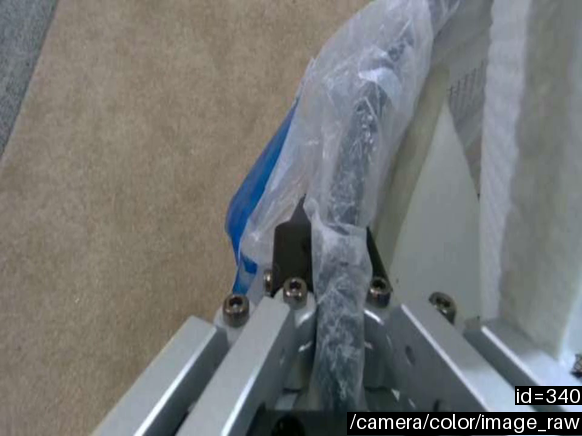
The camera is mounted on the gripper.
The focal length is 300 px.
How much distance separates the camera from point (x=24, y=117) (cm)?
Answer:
~45.2 centimetres
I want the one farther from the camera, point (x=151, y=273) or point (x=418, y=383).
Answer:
point (x=151, y=273)
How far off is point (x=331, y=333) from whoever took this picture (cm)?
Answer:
~9.8 centimetres
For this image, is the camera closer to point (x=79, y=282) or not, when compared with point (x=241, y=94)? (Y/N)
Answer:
Y
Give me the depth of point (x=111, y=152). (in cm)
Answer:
~44.7 centimetres
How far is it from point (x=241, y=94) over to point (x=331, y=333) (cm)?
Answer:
~46.5 centimetres
